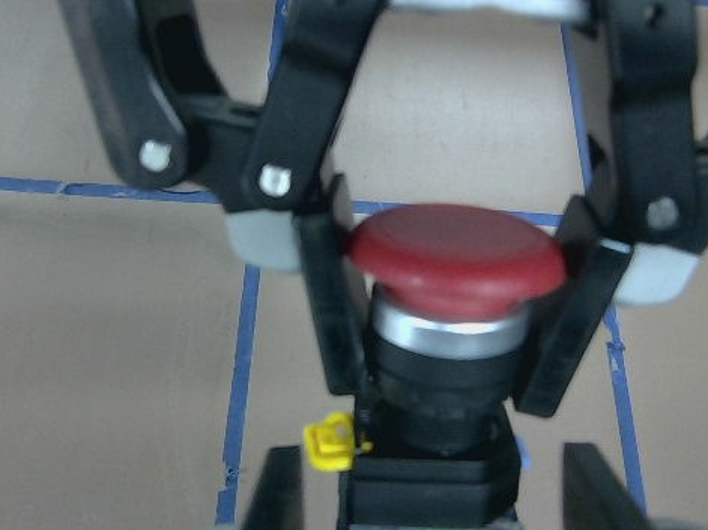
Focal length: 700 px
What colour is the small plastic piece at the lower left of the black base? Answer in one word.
Yellow
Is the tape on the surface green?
No, the tape is blue.
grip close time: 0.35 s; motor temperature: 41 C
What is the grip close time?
0.35 s
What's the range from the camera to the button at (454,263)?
Around 11.4 cm
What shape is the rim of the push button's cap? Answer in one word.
Round
